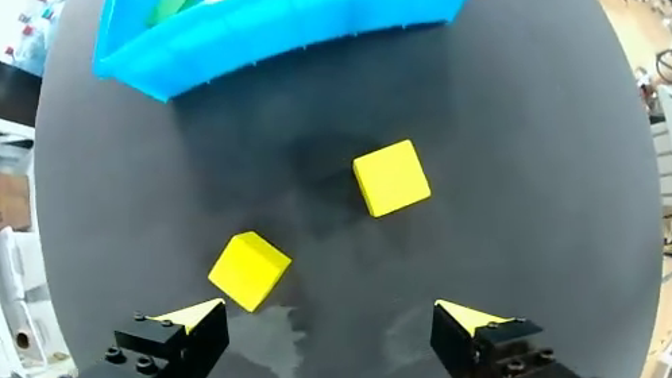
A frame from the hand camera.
Q: If a scanner bar swept this photo starting at its right side, which would it pass over sooner, the yellow cube @ (392, 181) or the green plastic cube @ (173, 3)?
A: the yellow cube
Q: Tap the green plastic cube @ (173, 3) on its side nearest the yellow cube @ (392, 181). Does it scoot right or left as the camera sees it?
A: left
